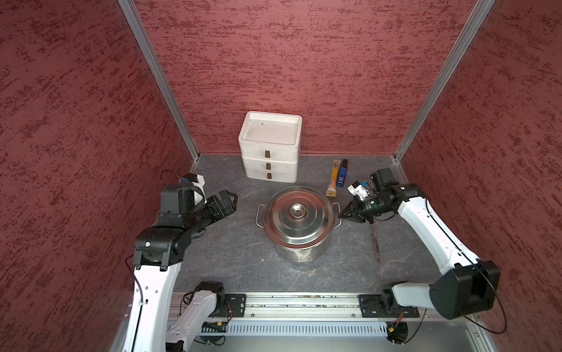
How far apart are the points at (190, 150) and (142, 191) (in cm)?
44.4
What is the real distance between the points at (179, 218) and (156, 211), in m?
0.581
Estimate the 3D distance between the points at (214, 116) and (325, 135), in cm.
58.6
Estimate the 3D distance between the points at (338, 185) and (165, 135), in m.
0.866
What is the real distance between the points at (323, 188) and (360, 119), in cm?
39.8
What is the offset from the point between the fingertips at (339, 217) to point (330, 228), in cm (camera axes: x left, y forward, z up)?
3.4, -1.9, -3.5
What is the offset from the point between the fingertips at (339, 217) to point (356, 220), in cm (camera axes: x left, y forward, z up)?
-4.1, -6.5, 0.3
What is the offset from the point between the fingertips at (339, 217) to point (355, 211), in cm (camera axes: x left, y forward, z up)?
-2.9, -9.2, 3.8
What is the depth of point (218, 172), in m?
1.157
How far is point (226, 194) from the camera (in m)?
0.566
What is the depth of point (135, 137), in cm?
77.7
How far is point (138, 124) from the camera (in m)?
0.795
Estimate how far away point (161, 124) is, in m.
0.940
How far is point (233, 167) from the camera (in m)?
1.171
